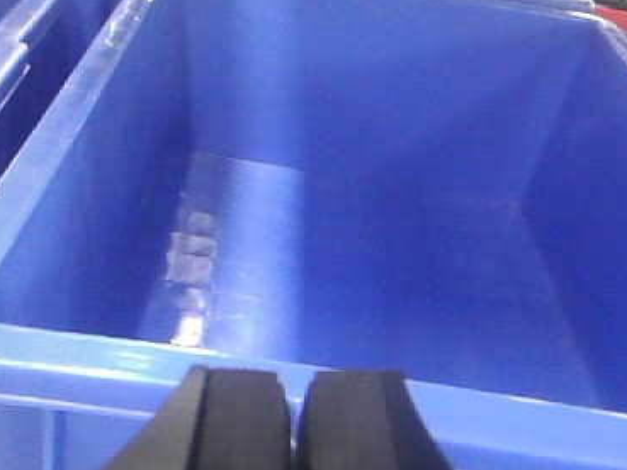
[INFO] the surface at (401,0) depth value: 24.9 inches
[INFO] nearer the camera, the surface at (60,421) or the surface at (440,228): The surface at (60,421)
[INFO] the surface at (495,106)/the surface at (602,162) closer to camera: The surface at (602,162)
